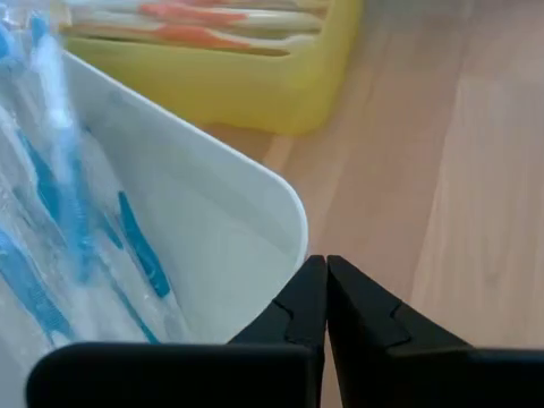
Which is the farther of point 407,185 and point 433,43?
point 433,43

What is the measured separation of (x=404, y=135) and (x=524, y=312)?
0.338ft

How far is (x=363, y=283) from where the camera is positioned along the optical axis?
0.084m

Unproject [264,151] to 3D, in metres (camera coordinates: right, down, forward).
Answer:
(-0.004, -0.031, 0.216)

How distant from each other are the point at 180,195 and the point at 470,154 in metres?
0.153

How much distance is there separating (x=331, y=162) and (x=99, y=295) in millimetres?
134

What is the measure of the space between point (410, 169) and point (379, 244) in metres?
0.045

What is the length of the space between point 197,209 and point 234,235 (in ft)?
0.081

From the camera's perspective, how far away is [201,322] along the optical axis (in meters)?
0.176

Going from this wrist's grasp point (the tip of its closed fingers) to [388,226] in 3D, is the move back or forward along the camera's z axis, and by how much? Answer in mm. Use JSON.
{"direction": "forward", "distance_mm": 70}

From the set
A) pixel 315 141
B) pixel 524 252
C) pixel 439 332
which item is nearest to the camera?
pixel 439 332

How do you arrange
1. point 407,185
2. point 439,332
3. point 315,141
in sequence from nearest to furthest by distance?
point 439,332 < point 407,185 < point 315,141

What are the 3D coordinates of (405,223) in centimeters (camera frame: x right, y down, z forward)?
(6.5, 1.0, 17.7)

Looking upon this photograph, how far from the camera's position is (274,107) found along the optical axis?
0.632 ft

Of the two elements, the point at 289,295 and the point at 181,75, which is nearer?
the point at 289,295

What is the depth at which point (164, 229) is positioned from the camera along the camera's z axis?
195mm

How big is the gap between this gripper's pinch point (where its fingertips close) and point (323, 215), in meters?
0.082

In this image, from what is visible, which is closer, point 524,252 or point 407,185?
point 524,252

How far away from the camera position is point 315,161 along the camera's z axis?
0.205 meters

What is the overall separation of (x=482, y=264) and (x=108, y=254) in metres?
0.176

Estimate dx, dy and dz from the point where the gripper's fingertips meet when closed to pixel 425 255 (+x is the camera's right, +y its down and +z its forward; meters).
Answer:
(0.057, 0.004, 0.059)

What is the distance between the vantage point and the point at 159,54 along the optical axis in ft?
0.592

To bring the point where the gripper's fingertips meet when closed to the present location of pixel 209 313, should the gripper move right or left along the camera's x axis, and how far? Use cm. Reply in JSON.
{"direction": "left", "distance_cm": 4.5}

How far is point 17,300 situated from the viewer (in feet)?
0.597

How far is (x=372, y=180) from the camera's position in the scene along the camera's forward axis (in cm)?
19.1

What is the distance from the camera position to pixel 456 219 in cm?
17.2

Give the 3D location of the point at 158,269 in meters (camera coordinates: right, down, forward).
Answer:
(-0.056, 0.032, 0.183)
